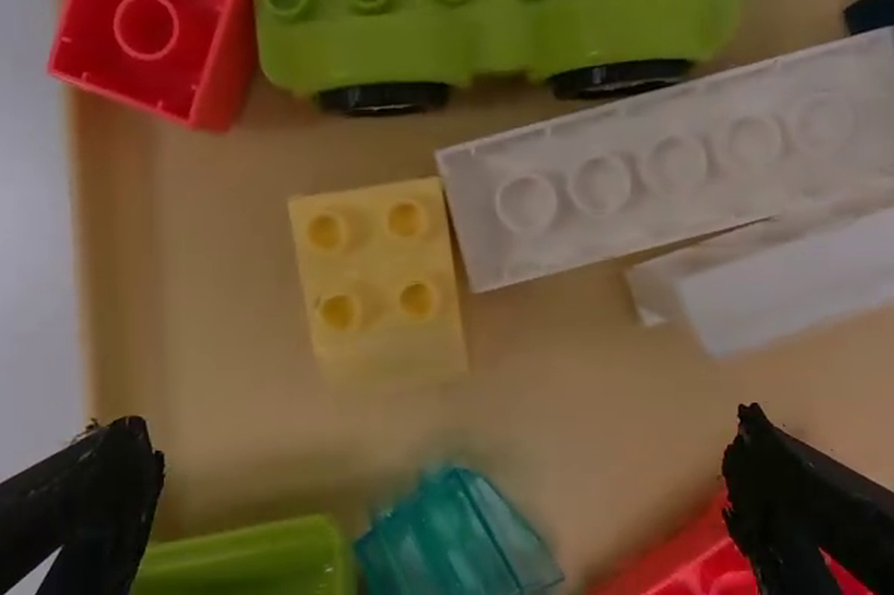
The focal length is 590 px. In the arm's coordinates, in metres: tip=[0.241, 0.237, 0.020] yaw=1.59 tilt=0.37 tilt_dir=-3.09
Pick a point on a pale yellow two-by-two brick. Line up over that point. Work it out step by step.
Pale yellow two-by-two brick: at (380, 278)
Where the gripper would land: (439, 384)
Offset right in the image ≈ -0.012 m
Offset up in the image ≈ 0.025 m
Image right, in the arm's axes = (cos(yaw), sin(yaw)) = (cos(1.59), sin(1.59)) = (-0.019, 1.000)
Image up, in the arm's axes = (-sin(yaw), cos(yaw)) = (-1.000, -0.019)
Move = offset right * image right + offset up * image up = -0.012 * (-0.019, 1.000) + 0.025 * (-1.000, -0.019) = (-0.025, -0.012) m
Target = tip + move = (0.241, 0.237) + (-0.025, -0.012) = (0.216, 0.225) m
Distance to move = sqrt((-0.025)^2 + (-0.012)^2) = 0.028 m
Lined up before the move (within 0.02 m)? 0.028 >= 0.02, so no
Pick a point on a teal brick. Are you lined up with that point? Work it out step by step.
Teal brick: at (462, 535)
Where the gripper would land: (439, 384)
Offset right in the image ≈ 0.005 m
Offset up in the image ≈ -0.040 m
Image right, in the arm's axes = (cos(yaw), sin(yaw)) = (cos(1.59), sin(1.59)) = (-0.019, 1.000)
Image up, in the arm's axes = (-sin(yaw), cos(yaw)) = (-1.000, -0.019)
Move = offset right * image right + offset up * image up = 0.005 * (-0.019, 1.000) + (-0.040) * (-1.000, -0.019) = (0.040, 0.006) m
Target = tip + move = (0.241, 0.237) + (0.040, 0.006) = (0.281, 0.243) m
Distance to move = sqrt(0.040^2 + 0.006^2) = 0.040 m
Lined up (within 0.02 m)? 0.040 >= 0.02, so no
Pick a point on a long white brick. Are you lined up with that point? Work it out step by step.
Long white brick: at (661, 158)
Where the gripper would land: (439, 384)
Offset right in the image ≈ 0.048 m
Offset up in the image ≈ 0.049 m
Image right, in the arm's axes = (cos(yaw), sin(yaw)) = (cos(1.59), sin(1.59)) = (-0.019, 1.000)
Image up, in the arm's axes = (-sin(yaw), cos(yaw)) = (-1.000, -0.019)
Move = offset right * image right + offset up * image up = 0.048 * (-0.019, 1.000) + 0.049 * (-1.000, -0.019) = (-0.050, 0.047) m
Target = tip + move = (0.241, 0.237) + (-0.050, 0.047) = (0.191, 0.284) m
Distance to move = sqrt((-0.050)^2 + 0.047^2) = 0.069 m
Lined up (within 0.02 m)? 0.069 >= 0.02, so no
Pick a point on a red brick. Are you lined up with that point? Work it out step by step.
Red brick: at (152, 26)
Where the gripper would land: (439, 384)
Offset right in the image ≈ -0.061 m
Offset up in the image ≈ 0.078 m
Image right, in the arm's axes = (cos(yaw), sin(yaw)) = (cos(1.59), sin(1.59)) = (-0.019, 1.000)
Image up, in the arm's axes = (-sin(yaw), cos(yaw)) = (-1.000, -0.019)
Move = offset right * image right + offset up * image up = -0.061 * (-0.019, 1.000) + 0.078 * (-1.000, -0.019) = (-0.077, -0.062) m
Target = tip + move = (0.241, 0.237) + (-0.077, -0.062) = (0.164, 0.175) m
Distance to move = sqrt((-0.077)^2 + (-0.062)^2) = 0.099 m
Lined up (within 0.02 m)? 0.099 >= 0.02, so no
